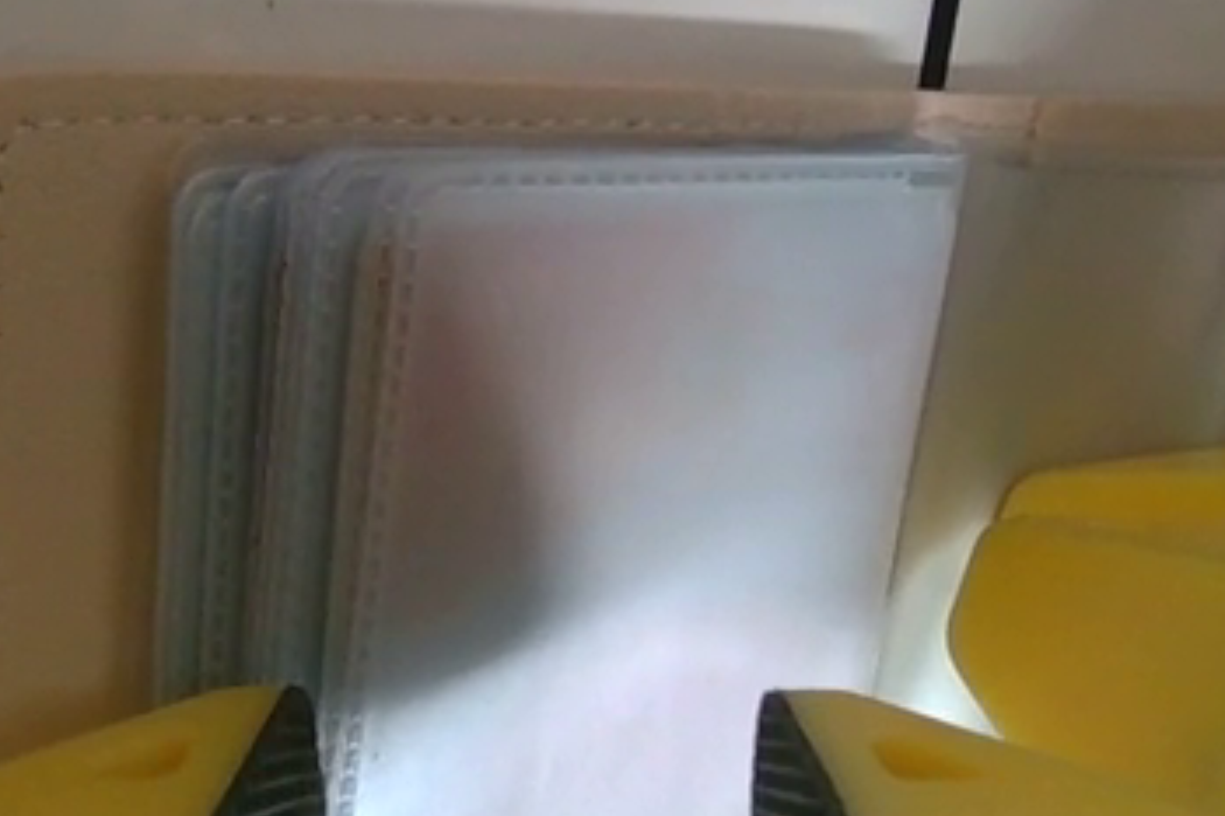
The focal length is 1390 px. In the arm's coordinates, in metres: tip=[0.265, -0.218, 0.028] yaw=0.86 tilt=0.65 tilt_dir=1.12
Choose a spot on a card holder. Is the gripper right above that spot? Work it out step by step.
Card holder: pixel (589, 415)
Spot straight below the gripper: (458, 683)
Gap right in the image ≈ 0.011 m
Gap up in the image ≈ 0.019 m
Image right, in the arm's axes = (cos(yaw), sin(yaw)) = (cos(0.86), sin(0.86)) = (0.652, 0.758)
Image up, in the arm's axes = (-sin(yaw), cos(yaw)) = (-0.758, 0.652)
Move = gap right × image right + gap up × image up = 0.011 × (0.652, 0.758) + 0.019 × (-0.758, 0.652) = (-0.007, 0.021) m
Target = tip + move = (0.265, -0.218) + (-0.007, 0.021) = (0.258, -0.197) m
Distance to move = √((-0.007)² + 0.021²) = 0.022 m
Lined up (within 0.02 m)? 0.022 ≥ 0.02, so no
